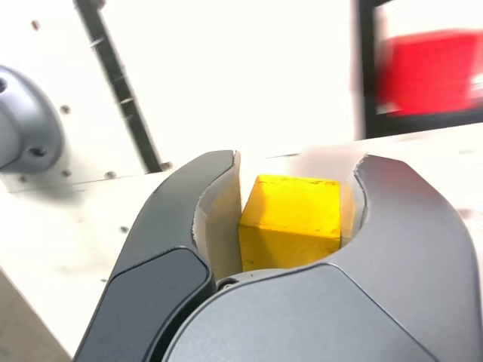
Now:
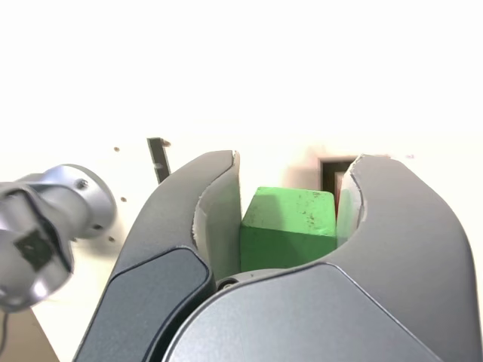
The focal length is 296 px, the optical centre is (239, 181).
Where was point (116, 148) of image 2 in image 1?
[35, 24]
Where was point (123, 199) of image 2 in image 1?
[65, 109]
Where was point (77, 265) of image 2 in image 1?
[34, 215]
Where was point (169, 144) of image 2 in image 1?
[104, 3]
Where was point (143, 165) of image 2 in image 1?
[78, 47]
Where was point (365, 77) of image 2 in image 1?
out of view
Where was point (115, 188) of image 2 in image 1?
[51, 94]
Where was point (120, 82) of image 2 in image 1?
out of view
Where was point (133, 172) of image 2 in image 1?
[67, 61]
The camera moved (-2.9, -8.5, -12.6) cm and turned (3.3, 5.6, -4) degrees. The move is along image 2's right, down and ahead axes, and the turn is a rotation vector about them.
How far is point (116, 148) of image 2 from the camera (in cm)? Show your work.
In image 1: (35, 24)
Lens distortion: small
With the camera's turn undone = (35, 24) rotated by (-3.3, -5.6, 4) degrees = (8, 19)
Shift in y = 19 - 148 = -129 px
Pixels from centre = 19 - 181 = -162 px
Depth = (focal length × move down - pixels from centre × move ahead) / shift = (296 × (-8.5) - (-162) × (-12.6)) / (-129) = (-2516 - 2041.2) / (-129) = -4557.2 / (-129) = 35.3 cm
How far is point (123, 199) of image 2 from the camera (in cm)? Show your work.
In image 1: (65, 109)
Lens distortion: small
With the camera's turn undone = (65, 109) rotated by (-3.3, -5.6, 4) degrees = (32, 109)
Shift in x = 32 - 123 = -91 px
Pixels from centre = 32 - 239 = -207 px
Depth = (focal length × move right - pixels from centre × move ahead) / shift = (296 × (-2.9) - (-207) × (-12.6)) / (-91) = (-858.4 - 2608.2) / (-91) = -3466.6 / (-91) = 38.1 cm
